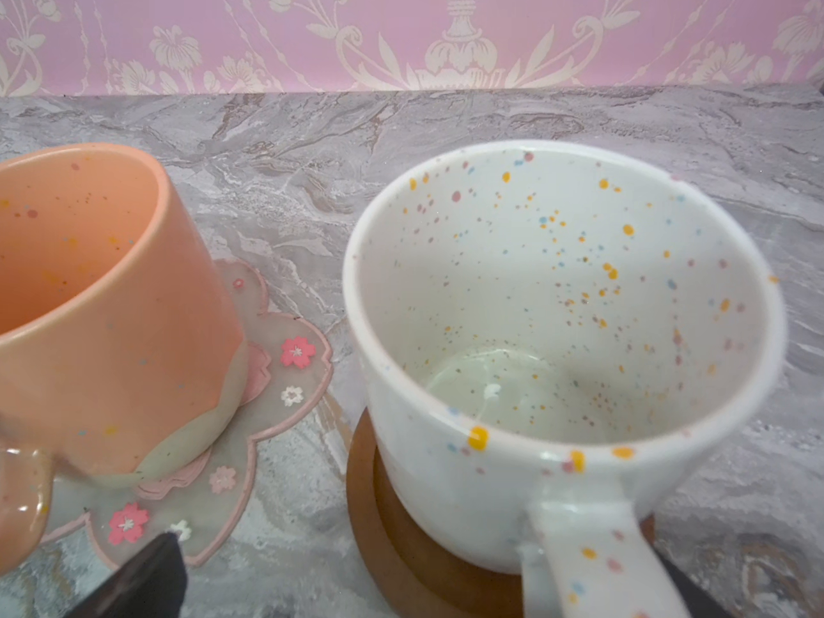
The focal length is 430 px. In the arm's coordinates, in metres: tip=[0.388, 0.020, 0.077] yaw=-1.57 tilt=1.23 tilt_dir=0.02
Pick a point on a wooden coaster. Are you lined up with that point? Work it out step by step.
Wooden coaster: pixel (459, 602)
Going straight down, the gripper lands at: (400, 612)
Gap right in the picture ≈ 0.019 m
Gap up in the picture ≈ 0.002 m
Picture right, in the arm's axes = (cos(yaw), sin(yaw)) = (cos(-1.57), sin(-1.57)) = (0.001, -1.000)
Picture up, in the arm's axes = (-sin(yaw), cos(yaw)) = (1.000, 0.001)
Move = gap right · picture right + gap up · picture up = 0.019 · (0.001, -1.000) + 0.002 · (1.000, 0.001) = (0.002, -0.019) m
New position = tip + move = (0.388, 0.020) + (0.002, -0.019) = (0.390, 0.001) m
Distance to move = √(0.002² + (-0.019)²) = 0.019 m
Lined up (within 0.02 m)? 0.019 < 0.02, so yes
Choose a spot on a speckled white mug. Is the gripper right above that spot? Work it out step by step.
Speckled white mug: pixel (565, 307)
Going straight down, the gripper lands at: (400, 612)
Gap right in the picture ≈ 0.058 m
Gap up in the picture ≈ 0.067 m
Picture right, in the arm's axes = (cos(yaw), sin(yaw)) = (cos(-1.57), sin(-1.57)) = (0.001, -1.000)
Picture up, in the arm's axes = (-sin(yaw), cos(yaw)) = (1.000, 0.001)
Move = gap right · picture right + gap up · picture up = 0.058 · (0.001, -1.000) + 0.067 · (1.000, 0.001) = (0.067, -0.058) m
New position = tip + move = (0.388, 0.020) + (0.067, -0.058) = (0.455, -0.038) m
Distance to move = √(0.067² + (-0.058)²) = 0.089 m
Lined up (within 0.02 m)? 0.089 ≥ 0.02, so no
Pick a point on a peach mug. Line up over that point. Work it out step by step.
Peach mug: pixel (37, 301)
Going straight down, the gripper lands at: (400, 612)
Gap right in the picture ≈ -0.141 m
Gap up in the picture ≈ 0.094 m
Picture right, in the arm's axes = (cos(yaw), sin(yaw)) = (cos(-1.57), sin(-1.57)) = (0.001, -1.000)
Picture up, in the arm's axes = (-sin(yaw), cos(yaw)) = (1.000, 0.001)
Move = gap right · picture right + gap up · picture up = -0.141 · (0.001, -1.000) + 0.094 · (1.000, 0.001) = (0.094, 0.141) m
New position = tip + move = (0.388, 0.020) + (0.094, 0.141) = (0.482, 0.161) m
Distance to move = √(0.094² + 0.141²) = 0.169 m
Lined up already (within 0.02 m)? 0.169 ≥ 0.02, so no
